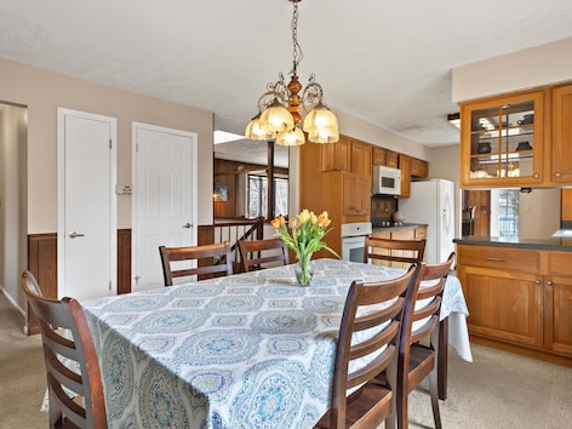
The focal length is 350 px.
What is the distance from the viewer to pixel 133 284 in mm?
3897

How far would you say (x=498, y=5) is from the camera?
7.03 ft

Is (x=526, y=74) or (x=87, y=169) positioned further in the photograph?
(x=87, y=169)

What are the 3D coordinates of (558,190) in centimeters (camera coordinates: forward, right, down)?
(438, 339, -30)

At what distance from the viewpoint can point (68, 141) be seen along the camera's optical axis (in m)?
3.34

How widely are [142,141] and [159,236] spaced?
1.10m

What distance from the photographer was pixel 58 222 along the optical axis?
10.8 ft

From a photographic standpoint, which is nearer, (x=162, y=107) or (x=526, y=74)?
(x=526, y=74)

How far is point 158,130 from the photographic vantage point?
399 centimetres

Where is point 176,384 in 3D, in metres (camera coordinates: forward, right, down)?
(0.88, -0.27, 0.42)

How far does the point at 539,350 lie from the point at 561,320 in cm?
29

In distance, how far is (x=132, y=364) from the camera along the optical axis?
3.42ft

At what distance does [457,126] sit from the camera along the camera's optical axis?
199 inches

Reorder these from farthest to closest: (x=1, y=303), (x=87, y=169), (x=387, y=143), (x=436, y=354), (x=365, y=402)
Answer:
(x=387, y=143) → (x=1, y=303) → (x=87, y=169) → (x=436, y=354) → (x=365, y=402)

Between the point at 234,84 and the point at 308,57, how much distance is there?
3.10 ft

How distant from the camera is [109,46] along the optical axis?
8.90 ft

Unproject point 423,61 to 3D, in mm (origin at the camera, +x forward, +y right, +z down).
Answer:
(2974, 1178, -1317)

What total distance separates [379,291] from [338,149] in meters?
3.64

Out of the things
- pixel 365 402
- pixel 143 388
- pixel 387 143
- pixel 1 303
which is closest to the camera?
pixel 143 388

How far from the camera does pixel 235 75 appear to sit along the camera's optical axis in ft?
10.8

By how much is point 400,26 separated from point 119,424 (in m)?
2.67

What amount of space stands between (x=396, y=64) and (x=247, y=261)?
2.18m
